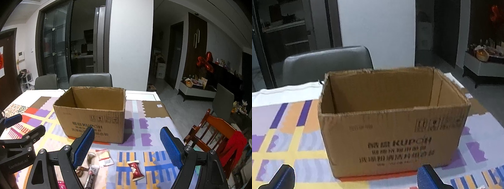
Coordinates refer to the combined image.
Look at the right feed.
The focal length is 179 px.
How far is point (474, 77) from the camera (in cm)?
203.4
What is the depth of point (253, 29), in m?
1.244
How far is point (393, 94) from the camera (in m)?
0.382
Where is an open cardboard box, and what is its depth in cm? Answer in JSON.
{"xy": [395, 121], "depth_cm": 24.3}
